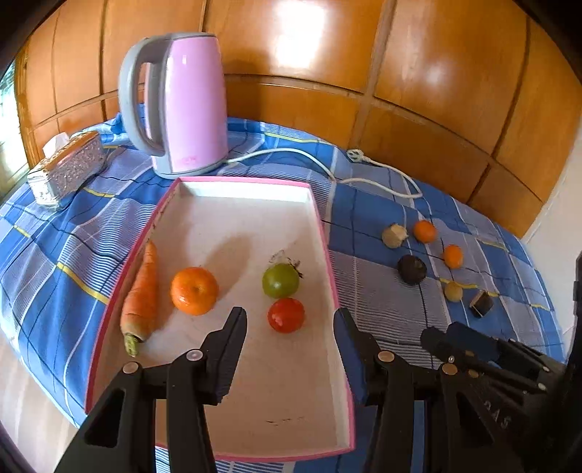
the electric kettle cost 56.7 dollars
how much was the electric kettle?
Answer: 56.7 dollars
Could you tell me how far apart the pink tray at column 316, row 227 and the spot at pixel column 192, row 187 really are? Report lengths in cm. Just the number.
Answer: 18.2
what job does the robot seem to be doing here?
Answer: it seems to be sorting or gathering small food-like items using a shallow tray.
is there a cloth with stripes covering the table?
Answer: yes, a blue striped one
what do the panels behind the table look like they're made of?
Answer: they look like glossy, varnished wood.
